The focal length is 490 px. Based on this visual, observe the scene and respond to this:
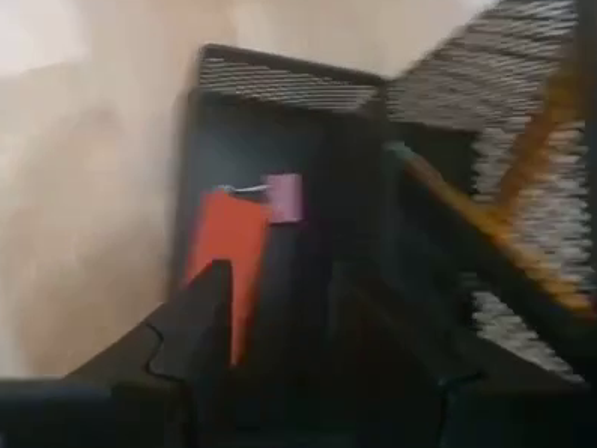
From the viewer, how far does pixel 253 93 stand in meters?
0.148

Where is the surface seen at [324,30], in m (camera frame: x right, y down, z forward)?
(0.008, -0.067, 0.169)

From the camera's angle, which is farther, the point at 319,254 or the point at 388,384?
the point at 319,254

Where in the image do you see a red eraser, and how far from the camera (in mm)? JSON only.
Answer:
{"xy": [224, 248], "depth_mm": 131}

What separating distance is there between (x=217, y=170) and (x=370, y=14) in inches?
3.27

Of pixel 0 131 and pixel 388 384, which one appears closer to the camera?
pixel 388 384

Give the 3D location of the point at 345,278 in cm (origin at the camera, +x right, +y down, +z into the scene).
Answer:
(0.9, 1.1, 9.8)

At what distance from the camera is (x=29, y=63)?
0.136 meters

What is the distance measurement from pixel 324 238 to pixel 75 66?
0.092 metres

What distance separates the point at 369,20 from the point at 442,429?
148 mm

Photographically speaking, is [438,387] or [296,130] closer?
[438,387]

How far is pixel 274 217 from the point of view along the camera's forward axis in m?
0.140

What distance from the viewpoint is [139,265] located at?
5.57 inches

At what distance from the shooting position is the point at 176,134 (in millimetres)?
149

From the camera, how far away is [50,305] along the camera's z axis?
0.132 m

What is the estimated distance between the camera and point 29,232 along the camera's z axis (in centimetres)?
13.2

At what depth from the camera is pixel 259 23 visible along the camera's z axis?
0.530ft

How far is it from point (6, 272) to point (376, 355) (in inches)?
4.19
